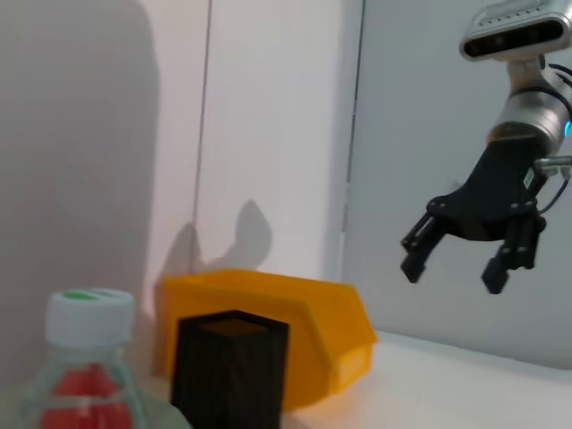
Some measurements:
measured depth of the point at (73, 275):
54 centimeters.
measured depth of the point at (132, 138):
59 centimeters.
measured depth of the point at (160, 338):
65 centimeters.
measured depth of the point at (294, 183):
86 centimeters.
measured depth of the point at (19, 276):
50 centimeters.
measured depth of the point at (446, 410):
61 centimeters.
